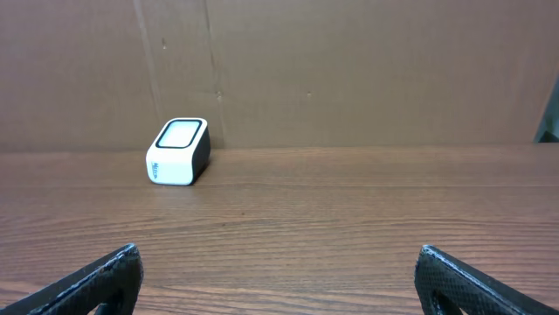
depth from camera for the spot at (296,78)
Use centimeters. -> ~58.3 cm
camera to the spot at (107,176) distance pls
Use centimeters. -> ~56.3 cm
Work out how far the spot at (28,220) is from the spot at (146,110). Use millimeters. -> ~303 mm
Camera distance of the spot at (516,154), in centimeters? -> ~55.3 cm
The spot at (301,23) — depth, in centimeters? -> ~53.8 cm
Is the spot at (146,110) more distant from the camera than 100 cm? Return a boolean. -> false
